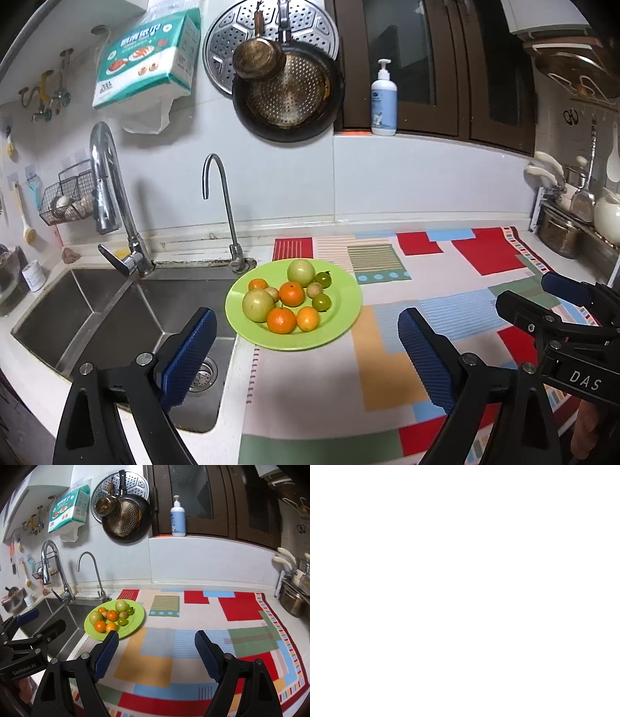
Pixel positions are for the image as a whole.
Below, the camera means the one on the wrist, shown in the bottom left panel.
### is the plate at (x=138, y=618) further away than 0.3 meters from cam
yes

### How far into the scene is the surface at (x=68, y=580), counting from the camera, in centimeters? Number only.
63.5

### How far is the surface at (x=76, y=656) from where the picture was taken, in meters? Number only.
0.246

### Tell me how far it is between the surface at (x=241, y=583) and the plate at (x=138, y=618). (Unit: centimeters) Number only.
49.8

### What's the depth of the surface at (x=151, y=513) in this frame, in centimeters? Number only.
38.9

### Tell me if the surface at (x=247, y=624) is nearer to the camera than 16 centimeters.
no

